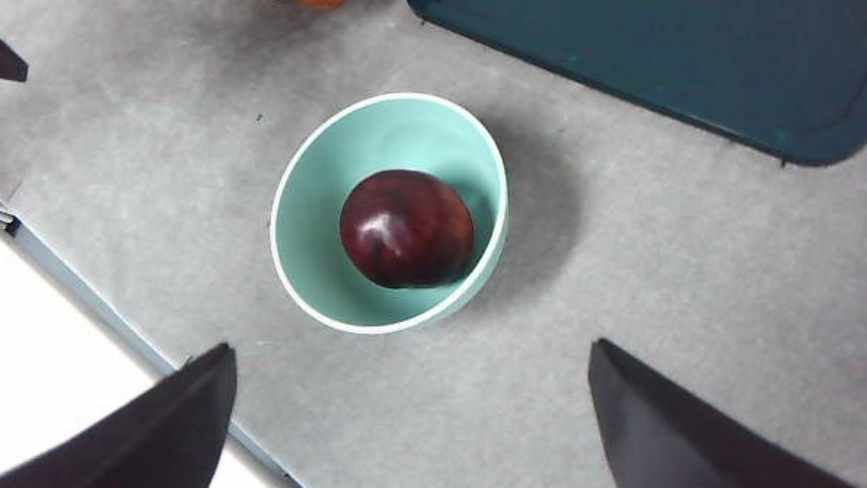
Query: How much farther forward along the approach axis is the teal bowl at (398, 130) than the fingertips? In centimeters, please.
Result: 23.0 cm
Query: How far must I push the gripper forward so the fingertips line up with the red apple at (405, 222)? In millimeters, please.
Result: 168 mm
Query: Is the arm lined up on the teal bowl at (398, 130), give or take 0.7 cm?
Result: no
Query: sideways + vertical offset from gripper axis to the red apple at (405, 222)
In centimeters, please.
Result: left: 0.4 cm, down: 4.2 cm
